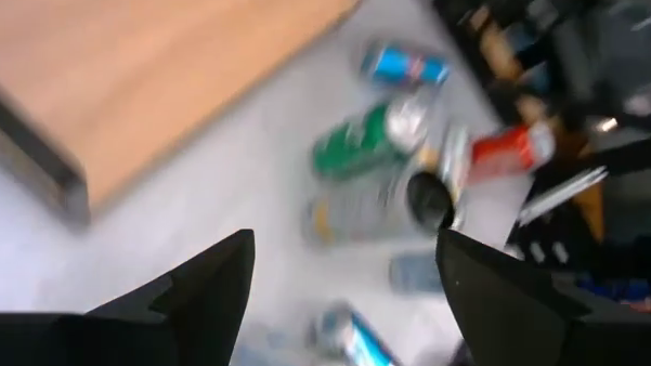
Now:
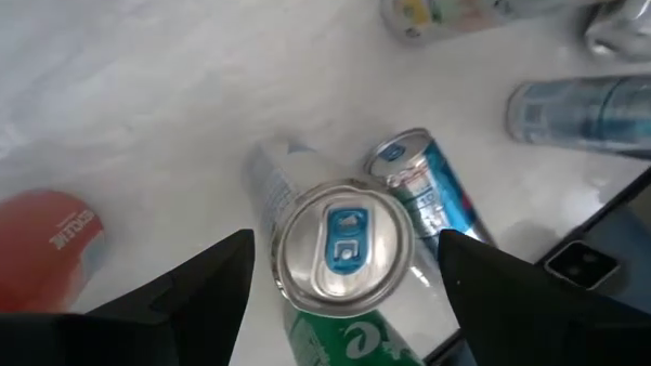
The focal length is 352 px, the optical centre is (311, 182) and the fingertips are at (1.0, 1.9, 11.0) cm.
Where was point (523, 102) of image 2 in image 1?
[399, 269]
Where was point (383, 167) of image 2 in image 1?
[325, 335]
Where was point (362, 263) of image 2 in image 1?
out of view
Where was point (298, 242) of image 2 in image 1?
out of view
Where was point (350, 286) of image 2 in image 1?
out of view
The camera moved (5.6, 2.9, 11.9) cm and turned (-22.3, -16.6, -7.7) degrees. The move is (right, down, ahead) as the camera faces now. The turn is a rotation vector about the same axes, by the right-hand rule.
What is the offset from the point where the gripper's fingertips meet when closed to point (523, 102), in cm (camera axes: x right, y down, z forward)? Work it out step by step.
Same point in image 1: (399, 269)
Lens distortion: small
Corrected for the turn = (399, 269) rotated by (22.3, 16.6, 7.7) degrees = (511, 151)
Parallax in y = 151 - 102 = 49 px
Pixels from centre = 151 - 182 = -31 px
Depth = (focal length * move down - pixels from centre * move ahead) / parallax = (352 * 2.9 - (-31) * 11.9) / 49 = (1020.8 - (-368.9)) / 49 = 1389.7 / 49 = 28.4 cm
Right of the camera ~ 17.3 cm
Down from the camera ~ -6.5 cm
From the fingertips = (right, down, depth) - fingertips = (17.3, -6.5, 28.4) - (1.0, 1.9, 11.0) = (16.3, -8.4, 17.4) cm
Between the fingers? no
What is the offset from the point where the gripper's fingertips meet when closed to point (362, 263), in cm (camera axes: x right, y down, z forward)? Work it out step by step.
Same point in image 1: out of view, so can't triangulate
Depth by eye ~ 13.3 cm
Right of the camera = (x - centre x) * depth / focal length = (362 - 311) * 13.3 / 352 = 1.9 cm
Down from the camera = (y - centre y) * depth / focal length = (263 - 182) * 13.3 / 352 = 3.1 cm
From the fingertips = (right, down, depth) - fingertips = (1.9, 3.1, 13.3) - (1.0, 1.9, 11.0) = (0.9, 1.2, 2.3) cm
Between the fingers? no
